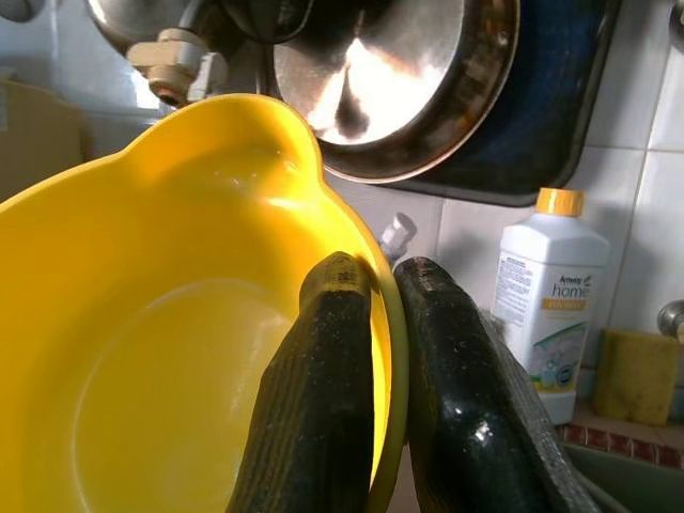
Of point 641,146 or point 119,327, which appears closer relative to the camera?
point 119,327

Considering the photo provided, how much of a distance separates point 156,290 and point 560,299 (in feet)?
1.153

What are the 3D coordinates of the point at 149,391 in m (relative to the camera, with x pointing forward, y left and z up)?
(0.141, 0.063, -0.047)

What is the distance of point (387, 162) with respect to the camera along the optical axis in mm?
445

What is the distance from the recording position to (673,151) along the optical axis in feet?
1.382

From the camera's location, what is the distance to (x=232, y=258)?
151 mm

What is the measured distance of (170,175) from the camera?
0.448 ft

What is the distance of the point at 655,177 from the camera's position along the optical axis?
0.428m

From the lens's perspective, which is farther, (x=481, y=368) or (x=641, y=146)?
(x=641, y=146)

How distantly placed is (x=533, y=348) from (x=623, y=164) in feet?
0.700

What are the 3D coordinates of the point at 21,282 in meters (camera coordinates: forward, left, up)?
(0.126, 0.094, -0.010)

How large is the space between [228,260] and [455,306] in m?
0.098

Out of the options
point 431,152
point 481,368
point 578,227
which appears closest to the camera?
point 481,368

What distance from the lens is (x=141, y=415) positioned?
0.452 ft

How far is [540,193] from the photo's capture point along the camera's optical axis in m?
0.406

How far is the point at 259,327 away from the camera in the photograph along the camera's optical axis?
0.483 ft

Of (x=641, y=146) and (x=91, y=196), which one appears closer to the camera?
(x=91, y=196)

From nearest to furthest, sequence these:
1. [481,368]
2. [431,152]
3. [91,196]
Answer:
[481,368]
[91,196]
[431,152]

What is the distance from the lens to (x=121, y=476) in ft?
0.427

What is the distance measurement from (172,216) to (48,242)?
3.5cm

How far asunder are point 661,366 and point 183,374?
0.469m

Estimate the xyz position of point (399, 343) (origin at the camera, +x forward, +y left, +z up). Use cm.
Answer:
(7.6, -1.0, -1.7)

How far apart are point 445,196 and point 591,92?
167 millimetres
